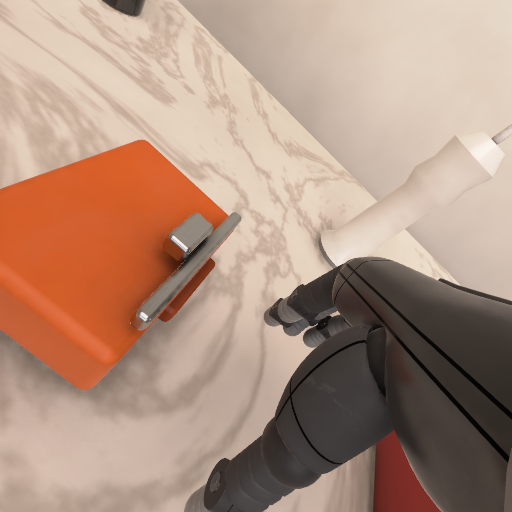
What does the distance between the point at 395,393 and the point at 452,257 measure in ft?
3.442

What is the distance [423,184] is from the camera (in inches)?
13.00

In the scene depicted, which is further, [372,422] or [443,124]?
[443,124]

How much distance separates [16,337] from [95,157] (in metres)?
0.101

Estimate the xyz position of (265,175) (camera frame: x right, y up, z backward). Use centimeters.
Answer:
(1.4, 11.8, -44.3)

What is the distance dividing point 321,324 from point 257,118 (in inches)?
18.30

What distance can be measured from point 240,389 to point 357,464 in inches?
5.05

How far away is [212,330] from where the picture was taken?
0.246m

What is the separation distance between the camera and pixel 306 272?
1.219 feet

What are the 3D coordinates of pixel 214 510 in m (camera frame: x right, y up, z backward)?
(-0.012, -0.076, -0.090)

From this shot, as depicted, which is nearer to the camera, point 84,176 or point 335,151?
point 84,176

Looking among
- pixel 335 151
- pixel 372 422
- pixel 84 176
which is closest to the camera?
pixel 372 422

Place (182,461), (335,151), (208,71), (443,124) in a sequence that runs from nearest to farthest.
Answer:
1. (182,461)
2. (208,71)
3. (443,124)
4. (335,151)

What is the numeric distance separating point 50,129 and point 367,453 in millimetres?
397

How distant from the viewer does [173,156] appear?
33.8 centimetres

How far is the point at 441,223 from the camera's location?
895 millimetres

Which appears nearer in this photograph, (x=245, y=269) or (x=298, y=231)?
(x=245, y=269)

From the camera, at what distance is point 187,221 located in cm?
15.4

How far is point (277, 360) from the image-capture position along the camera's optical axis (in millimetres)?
270

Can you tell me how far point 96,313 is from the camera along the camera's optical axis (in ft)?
0.416

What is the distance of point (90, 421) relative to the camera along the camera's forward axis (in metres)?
0.167

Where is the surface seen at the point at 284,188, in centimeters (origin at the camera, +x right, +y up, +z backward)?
(4.3, 10.2, -45.7)

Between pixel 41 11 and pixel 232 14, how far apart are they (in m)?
0.616
